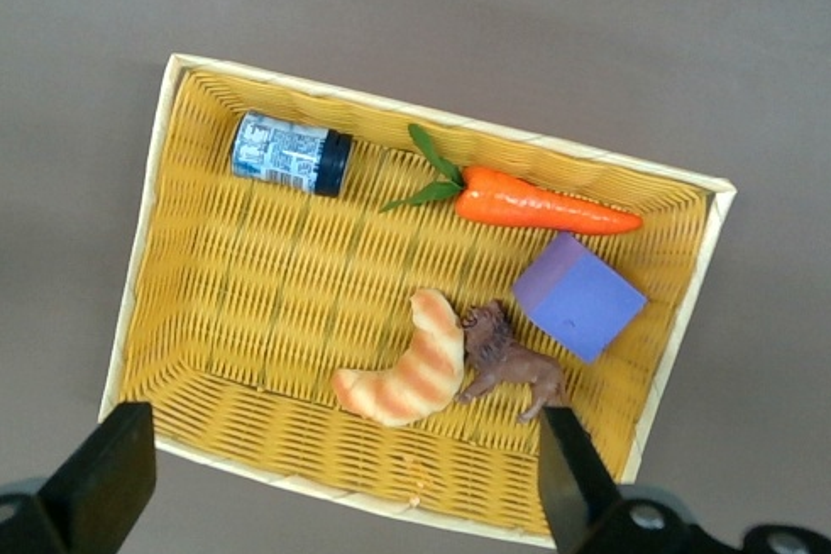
1. Width across the purple block, please. [m] Use a full sentence.
Side to side, the width of the purple block is about 0.076 m.
2. closer to camera: the purple block or the yellow basket? Use a full sentence.
Depth-wise, of the purple block and the yellow basket, the nearer is the purple block.
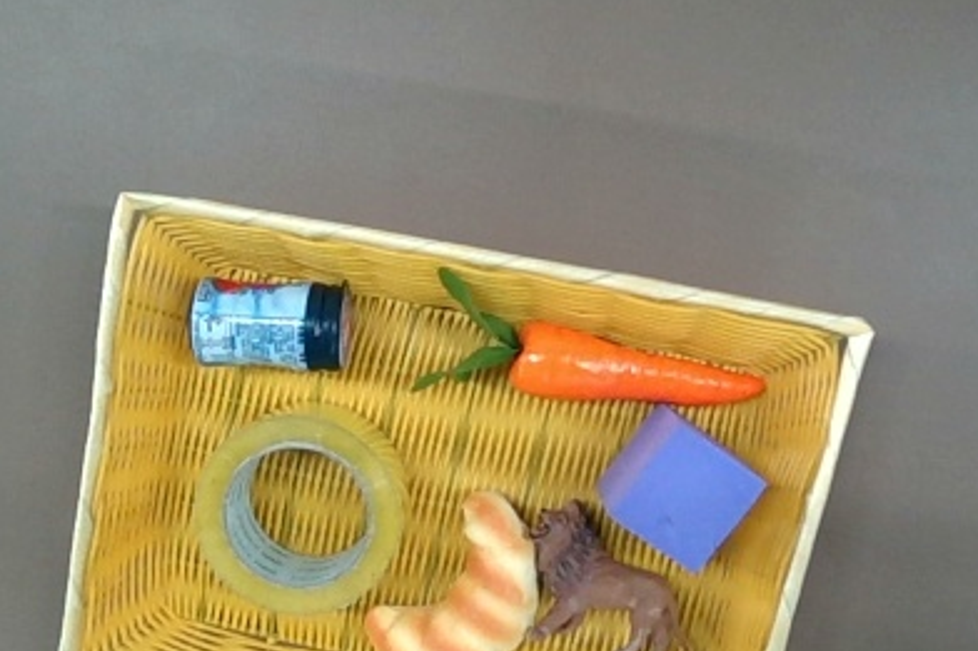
3. Width across the tape, please. [m] Use a full sentence.
Side to side, the width of the tape is about 0.111 m.
